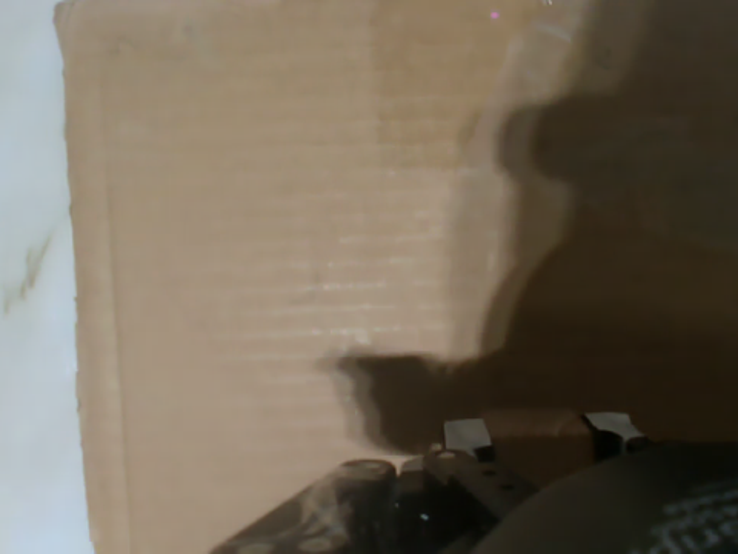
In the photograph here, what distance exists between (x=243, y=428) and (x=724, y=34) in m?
0.21

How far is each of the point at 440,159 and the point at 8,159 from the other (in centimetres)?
15.0

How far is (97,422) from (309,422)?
74 mm

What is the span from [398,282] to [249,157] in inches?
2.61

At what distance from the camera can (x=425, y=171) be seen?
236 millimetres

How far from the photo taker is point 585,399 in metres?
0.23

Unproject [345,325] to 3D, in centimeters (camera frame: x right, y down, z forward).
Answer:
(-0.8, 1.7, 24.0)

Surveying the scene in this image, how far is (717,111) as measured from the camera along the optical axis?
0.741 ft

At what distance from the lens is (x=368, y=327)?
240mm

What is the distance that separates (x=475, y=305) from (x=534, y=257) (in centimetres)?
2.6

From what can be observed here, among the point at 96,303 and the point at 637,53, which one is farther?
the point at 96,303

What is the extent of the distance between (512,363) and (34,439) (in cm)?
17.0

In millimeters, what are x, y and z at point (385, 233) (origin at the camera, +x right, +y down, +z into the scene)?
(6, -15, 238)

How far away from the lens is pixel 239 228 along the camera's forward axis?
0.24 m

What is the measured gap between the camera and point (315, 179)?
0.24 meters

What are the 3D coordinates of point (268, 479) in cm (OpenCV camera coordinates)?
(-3.5, 7.0, 24.4)

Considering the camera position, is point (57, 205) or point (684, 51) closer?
point (684, 51)

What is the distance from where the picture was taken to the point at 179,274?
0.24 m

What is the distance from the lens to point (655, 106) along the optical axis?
228mm

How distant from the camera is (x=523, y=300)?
23.4cm

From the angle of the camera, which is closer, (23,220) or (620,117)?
(620,117)
